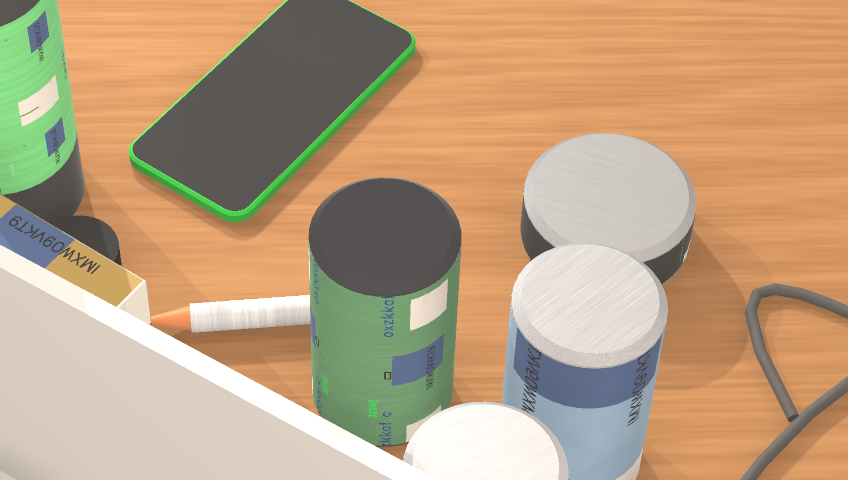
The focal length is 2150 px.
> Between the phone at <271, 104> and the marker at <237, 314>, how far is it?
It comes to 14.2 cm.
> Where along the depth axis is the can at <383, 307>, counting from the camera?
The camera is 91.3 cm from the can at <383, 307>.
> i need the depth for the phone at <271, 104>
Roughly 112.3 cm from the viewpoint.
